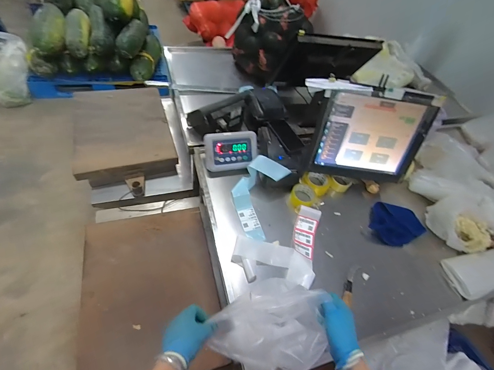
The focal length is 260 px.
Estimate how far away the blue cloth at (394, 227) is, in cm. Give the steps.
Endpoints: (369, 227), (425, 227)
Actual span ≈ 21.0 cm
Span in the image = 425 - 369 = 56 px
Depth = focal length × actual span / span in the image = 260 × 21.0 / 56 = 97.5 cm
